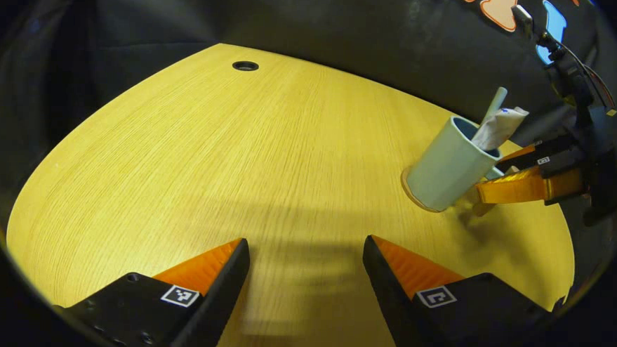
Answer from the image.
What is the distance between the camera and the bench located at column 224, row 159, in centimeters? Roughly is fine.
23cm
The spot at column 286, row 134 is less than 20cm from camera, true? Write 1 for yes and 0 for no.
0
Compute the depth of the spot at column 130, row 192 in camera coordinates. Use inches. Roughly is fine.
7in
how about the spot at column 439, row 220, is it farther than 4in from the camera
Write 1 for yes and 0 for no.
1
